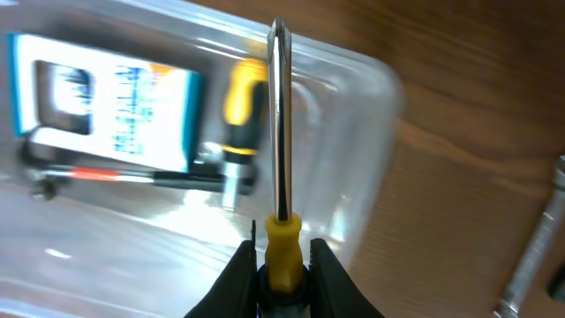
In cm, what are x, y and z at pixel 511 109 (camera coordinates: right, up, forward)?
(18.3, 3.8, 22.4)

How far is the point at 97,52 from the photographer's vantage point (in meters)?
0.20

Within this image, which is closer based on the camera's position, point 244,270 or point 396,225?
point 244,270

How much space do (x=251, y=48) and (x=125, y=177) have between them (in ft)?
0.48

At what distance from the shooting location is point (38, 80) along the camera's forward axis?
20.8 centimetres

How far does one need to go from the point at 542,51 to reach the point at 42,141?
386 mm

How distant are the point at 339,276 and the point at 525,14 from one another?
0.824ft

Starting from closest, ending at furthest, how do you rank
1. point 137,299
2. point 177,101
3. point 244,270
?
point 244,270 < point 177,101 < point 137,299

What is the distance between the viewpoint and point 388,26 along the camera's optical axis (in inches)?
8.31

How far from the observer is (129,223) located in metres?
0.26

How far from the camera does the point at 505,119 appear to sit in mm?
226

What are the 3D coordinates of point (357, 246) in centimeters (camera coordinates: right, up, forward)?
(7.1, -8.0, 25.9)

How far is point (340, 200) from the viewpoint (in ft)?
0.81

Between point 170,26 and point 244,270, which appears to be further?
point 170,26

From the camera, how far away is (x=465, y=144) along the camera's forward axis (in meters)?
0.23

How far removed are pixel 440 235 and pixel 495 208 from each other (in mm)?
51

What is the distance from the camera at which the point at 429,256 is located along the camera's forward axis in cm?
26.0

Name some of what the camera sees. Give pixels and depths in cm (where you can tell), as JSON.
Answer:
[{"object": "screwdriver", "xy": [278, 132]}, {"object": "metal wrench", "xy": [538, 252], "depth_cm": 25.5}]
